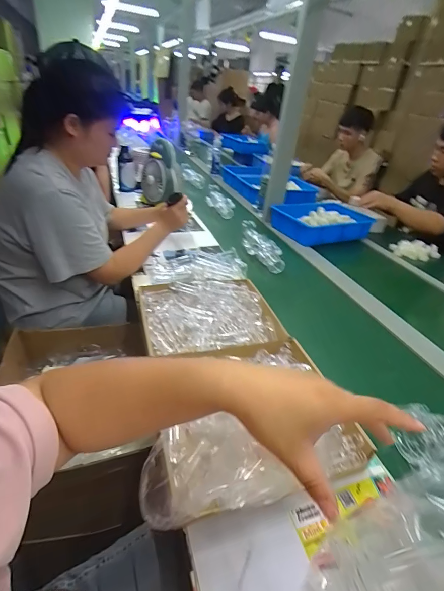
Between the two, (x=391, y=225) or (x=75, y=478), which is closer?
(x=75, y=478)

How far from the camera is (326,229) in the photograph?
1323 millimetres

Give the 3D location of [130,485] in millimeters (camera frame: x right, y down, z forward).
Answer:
(-178, 369, 627)

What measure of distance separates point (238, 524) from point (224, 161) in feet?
7.42

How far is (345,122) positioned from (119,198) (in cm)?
151.1

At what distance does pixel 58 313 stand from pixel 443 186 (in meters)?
1.80

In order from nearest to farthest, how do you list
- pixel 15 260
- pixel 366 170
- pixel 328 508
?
pixel 328 508 → pixel 15 260 → pixel 366 170

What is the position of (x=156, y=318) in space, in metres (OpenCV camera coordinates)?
(-0.151, 0.054, 0.740)

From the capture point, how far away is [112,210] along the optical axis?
1.23 meters

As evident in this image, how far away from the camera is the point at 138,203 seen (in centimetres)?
157.9

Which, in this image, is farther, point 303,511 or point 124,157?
point 124,157

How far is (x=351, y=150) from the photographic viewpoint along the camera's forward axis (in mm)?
2093

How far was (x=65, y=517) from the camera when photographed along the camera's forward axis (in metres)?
0.64

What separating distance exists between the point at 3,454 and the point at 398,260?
1466 millimetres

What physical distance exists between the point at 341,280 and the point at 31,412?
0.98 meters

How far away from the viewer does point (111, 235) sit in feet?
4.93

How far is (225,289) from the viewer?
2.716ft

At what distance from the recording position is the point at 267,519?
44.5 cm

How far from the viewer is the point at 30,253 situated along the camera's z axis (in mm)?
859

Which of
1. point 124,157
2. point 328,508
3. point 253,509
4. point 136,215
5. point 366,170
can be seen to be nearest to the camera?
point 328,508

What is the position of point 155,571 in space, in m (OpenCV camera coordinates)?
(-0.091, 0.378, 0.441)

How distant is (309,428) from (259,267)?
98.0 centimetres

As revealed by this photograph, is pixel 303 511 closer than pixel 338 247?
Yes
